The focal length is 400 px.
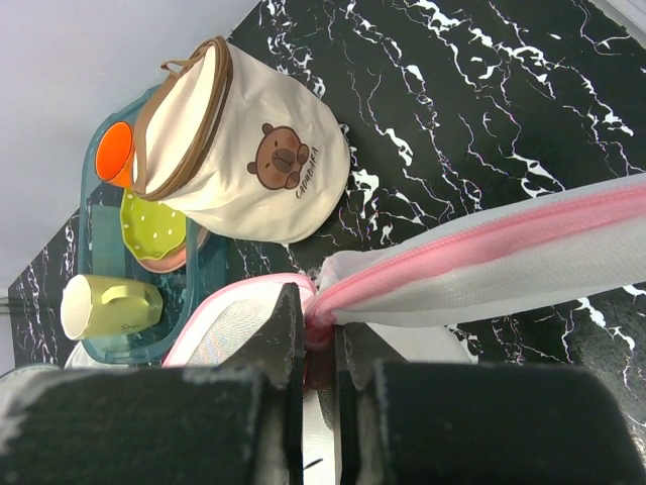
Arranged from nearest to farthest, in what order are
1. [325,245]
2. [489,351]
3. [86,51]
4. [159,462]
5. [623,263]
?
[159,462]
[623,263]
[489,351]
[325,245]
[86,51]

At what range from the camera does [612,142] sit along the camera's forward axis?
32.5cm

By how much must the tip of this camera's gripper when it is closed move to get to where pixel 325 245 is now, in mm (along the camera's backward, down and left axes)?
(-310, -22, 0)

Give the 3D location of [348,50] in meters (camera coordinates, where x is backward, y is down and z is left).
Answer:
(-0.482, -0.241, -0.027)

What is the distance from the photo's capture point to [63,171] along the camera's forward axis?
690 mm

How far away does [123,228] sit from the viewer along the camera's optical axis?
61.7 cm

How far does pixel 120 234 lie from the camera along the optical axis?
2.056ft

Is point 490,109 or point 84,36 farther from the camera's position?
point 84,36

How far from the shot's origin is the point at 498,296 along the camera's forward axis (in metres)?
0.103

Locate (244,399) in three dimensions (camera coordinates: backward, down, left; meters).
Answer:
(-0.041, 0.016, 0.008)

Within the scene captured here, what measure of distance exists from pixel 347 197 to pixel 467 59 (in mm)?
188

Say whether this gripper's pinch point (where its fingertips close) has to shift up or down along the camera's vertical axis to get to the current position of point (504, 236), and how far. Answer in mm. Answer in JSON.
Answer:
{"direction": "up", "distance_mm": 22}

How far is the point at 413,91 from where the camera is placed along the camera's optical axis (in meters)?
0.428

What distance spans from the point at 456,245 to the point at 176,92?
0.354 m

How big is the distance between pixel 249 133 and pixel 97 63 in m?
0.364

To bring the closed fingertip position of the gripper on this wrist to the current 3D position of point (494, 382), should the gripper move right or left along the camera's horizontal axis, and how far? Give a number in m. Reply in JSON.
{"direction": "right", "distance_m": 0.016}

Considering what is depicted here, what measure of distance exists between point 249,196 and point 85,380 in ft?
1.177

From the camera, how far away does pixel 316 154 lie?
413mm

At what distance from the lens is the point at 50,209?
753mm

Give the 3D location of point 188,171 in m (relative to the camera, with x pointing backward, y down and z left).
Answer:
(-0.329, -0.063, 0.116)

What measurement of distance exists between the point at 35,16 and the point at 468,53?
52.0 cm

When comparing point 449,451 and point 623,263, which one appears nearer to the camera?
point 449,451

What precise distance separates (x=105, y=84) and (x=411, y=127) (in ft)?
1.550

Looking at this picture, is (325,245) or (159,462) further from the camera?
(325,245)

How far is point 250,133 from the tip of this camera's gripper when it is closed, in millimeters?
255

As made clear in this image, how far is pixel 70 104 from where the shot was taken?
59.5cm

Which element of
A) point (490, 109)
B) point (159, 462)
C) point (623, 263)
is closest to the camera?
point (159, 462)
